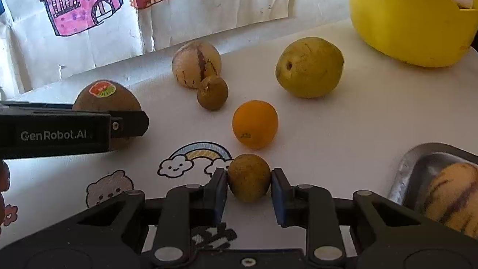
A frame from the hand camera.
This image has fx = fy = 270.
After rotating the image 180 degrees, does the striped yellow fruit @ (x=460, y=200) appear to the left of the green pear-like fruit @ (x=309, y=68)?
[A] yes
[B] no
A
To push the yellow bowl @ (x=418, y=27) off the nearer of the photo's left and right edges, which side of it do I poke, left or right?
[A] left
[B] right
A
Would the small brownish-green fruit @ (x=248, y=172) have a bigger row number than the green pear-like fruit @ (x=309, y=68) in an image array where row 0 is the top?
[A] yes
[B] no
A
Pulling the striped yellow fruit @ (x=460, y=200) to centre it in the picture: is the leading edge its left or right side?
[A] left
[B] right
A
Once the photo is flipped left to right, which side of the frame holds the yellow bowl @ (x=418, y=27), right or left?
[A] right
[B] left
B
